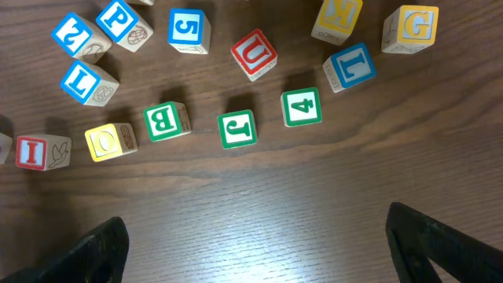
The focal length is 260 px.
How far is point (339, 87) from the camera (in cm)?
22.0
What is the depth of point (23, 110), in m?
0.27
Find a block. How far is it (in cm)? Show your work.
Location: (254, 52)
Edges: (240, 66), (269, 44)
Span in the image = sqrt((269 - 240)^2 + (66 - 44)^2) = 36 px
True span ≈ 3.1 cm
Distance from the camera = focal length * true span / span in the image = 260 * 3.1 / 36 = 22.4 cm
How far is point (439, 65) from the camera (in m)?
0.23
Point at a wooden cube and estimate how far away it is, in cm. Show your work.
Location: (44, 149)
Edges: (43, 134), (43, 170)
Span in the image = 170 - 134 = 36 px
True span ≈ 3.3 cm
Distance from the camera = focal length * true span / span in the image = 260 * 3.3 / 36 = 23.8 cm
